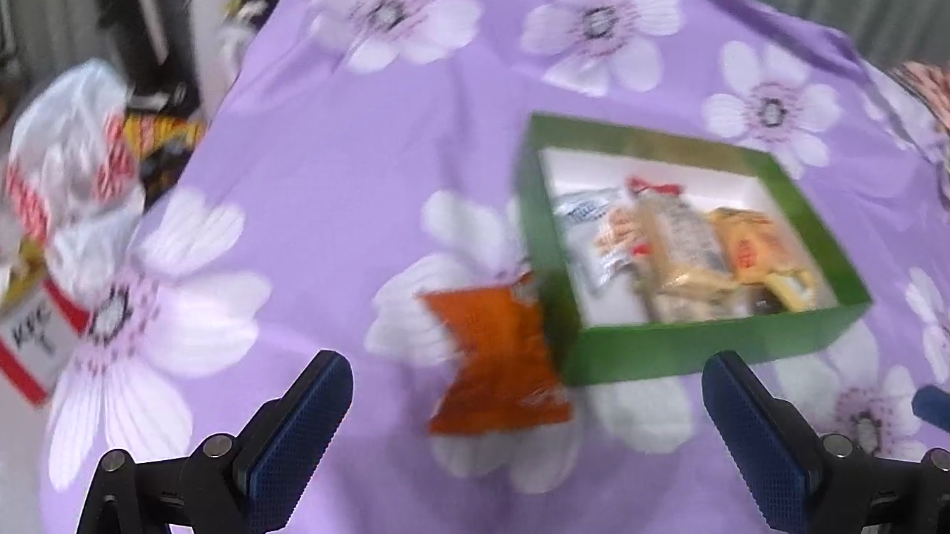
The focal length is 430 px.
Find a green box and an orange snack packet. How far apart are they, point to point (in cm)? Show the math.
Green box: at (640, 350), depth ≈ 23.2 cm
Orange snack packet: at (507, 385), depth ≈ 21.7 cm
Offset in the image plane ≈ 7.5 cm
Depth offset = 23.2 - 21.7 = 1.5 cm
Distance = √(offset in the image plane² + depth offset²) = √(7.5² + 1.5²) = 7.6 cm
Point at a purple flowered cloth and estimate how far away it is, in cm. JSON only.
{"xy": [350, 178], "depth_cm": 33.4}
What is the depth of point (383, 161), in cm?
35.6
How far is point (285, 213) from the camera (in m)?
0.292
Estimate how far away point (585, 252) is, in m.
0.303
